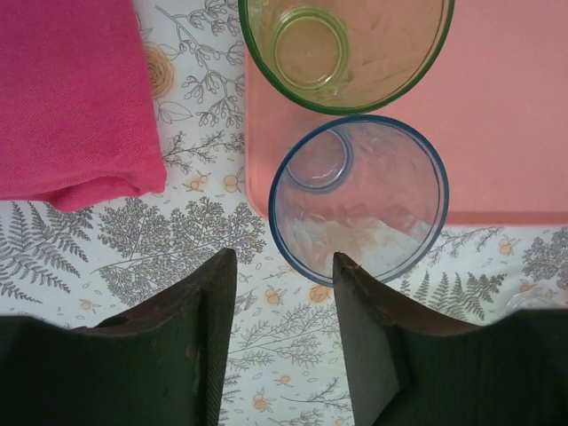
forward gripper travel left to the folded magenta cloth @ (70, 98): 13 centimetres
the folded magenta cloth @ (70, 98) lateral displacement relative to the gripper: left by 15 centimetres
